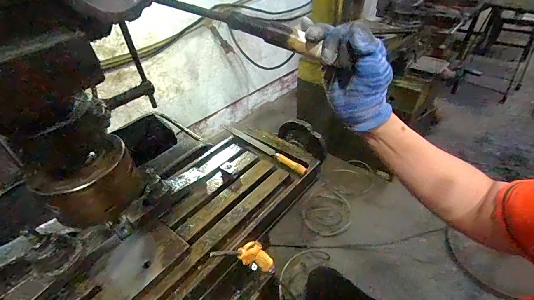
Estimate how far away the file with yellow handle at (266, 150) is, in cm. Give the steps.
Edge pixels: (224, 125), (305, 174)
Actual size ~ 22.8 cm
Apparent size = sqrt((305 - 224)**2 + (174 - 125)**2) = 95 px
Focal length ~ 290 px
Distance = focal length * actual size / apparent size = 290 * 22.8 / 95 = 69.6 cm
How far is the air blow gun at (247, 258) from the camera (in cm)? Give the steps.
Edge pixels: (210, 252), (274, 272)
Actual size ~ 12.5 cm
Apparent size = sqrt((274 - 210)**2 + (272 - 252)**2) = 67 px
Distance = focal length * actual size / apparent size = 290 * 12.5 / 67 = 54.1 cm
